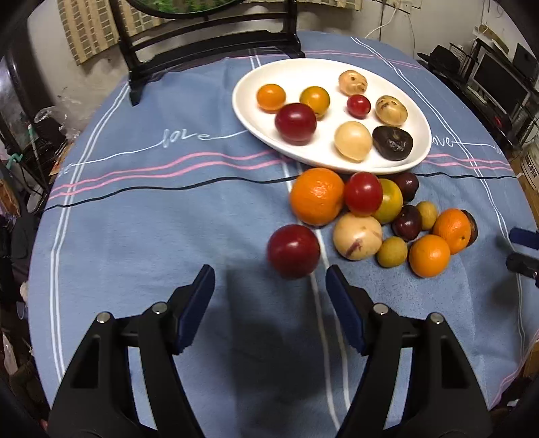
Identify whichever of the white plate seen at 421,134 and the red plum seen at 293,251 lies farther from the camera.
the white plate
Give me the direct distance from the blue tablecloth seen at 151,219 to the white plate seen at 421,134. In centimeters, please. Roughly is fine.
approximately 32 centimeters
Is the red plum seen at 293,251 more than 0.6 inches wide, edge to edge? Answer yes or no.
yes
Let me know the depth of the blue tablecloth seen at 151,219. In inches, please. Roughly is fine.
approximately 7 inches
